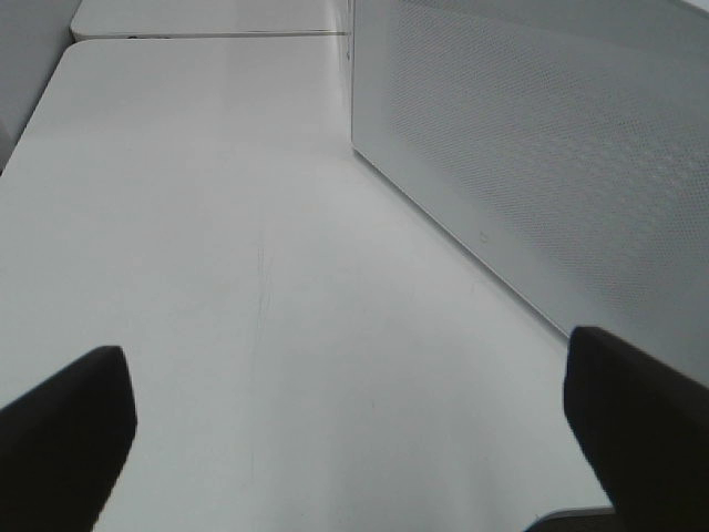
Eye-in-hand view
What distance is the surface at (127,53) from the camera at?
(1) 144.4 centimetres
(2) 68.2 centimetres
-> 2
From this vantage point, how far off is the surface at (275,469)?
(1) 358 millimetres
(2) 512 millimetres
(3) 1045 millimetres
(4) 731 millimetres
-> 1
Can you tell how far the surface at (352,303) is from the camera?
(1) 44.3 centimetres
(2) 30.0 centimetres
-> 1
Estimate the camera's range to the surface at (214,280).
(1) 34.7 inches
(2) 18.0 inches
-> 2
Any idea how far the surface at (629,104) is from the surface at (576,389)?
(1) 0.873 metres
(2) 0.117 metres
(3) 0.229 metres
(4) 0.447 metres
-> 3
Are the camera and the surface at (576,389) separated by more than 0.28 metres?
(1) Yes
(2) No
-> 2
